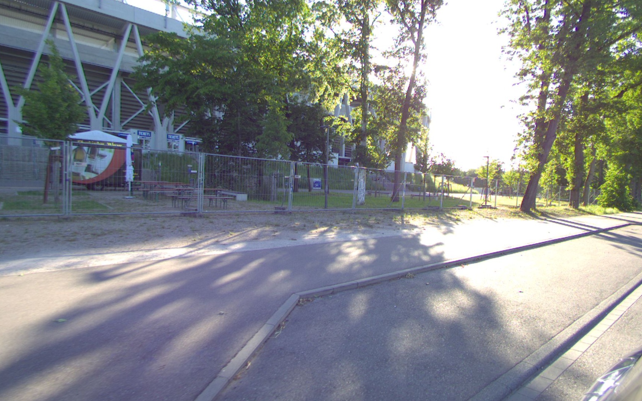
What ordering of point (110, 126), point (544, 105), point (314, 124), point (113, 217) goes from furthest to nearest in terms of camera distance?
point (110, 126) > point (314, 124) > point (544, 105) > point (113, 217)

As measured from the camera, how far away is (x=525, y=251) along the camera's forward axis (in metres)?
8.97

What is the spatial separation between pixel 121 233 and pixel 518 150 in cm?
2038

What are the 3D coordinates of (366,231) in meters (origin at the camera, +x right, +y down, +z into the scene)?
(1.25, 0.84, 10.25)

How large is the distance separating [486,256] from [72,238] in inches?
331

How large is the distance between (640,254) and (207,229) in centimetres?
1106

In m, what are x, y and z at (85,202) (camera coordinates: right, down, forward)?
(-8.86, 0.07, 13.67)

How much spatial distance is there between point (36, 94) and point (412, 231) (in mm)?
13422

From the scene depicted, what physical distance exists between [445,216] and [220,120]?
17738 mm

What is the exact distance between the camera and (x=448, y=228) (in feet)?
39.6

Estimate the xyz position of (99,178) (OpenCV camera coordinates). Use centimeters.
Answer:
(-1350, -131, 2214)

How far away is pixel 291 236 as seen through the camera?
8.69m

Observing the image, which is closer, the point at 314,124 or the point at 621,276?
the point at 621,276

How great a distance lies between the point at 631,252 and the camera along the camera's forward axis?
994cm

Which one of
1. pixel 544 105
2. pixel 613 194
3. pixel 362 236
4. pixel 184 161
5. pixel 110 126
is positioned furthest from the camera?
pixel 110 126

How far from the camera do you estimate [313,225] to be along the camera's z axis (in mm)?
10628

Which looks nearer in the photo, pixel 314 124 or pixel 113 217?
pixel 113 217

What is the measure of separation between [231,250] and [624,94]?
32722mm

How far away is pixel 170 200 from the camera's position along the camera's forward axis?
16.7m

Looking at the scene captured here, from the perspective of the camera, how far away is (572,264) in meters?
7.83

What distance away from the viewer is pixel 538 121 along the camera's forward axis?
911 inches

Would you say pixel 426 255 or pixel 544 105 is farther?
pixel 544 105

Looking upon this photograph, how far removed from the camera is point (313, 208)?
55.5 feet
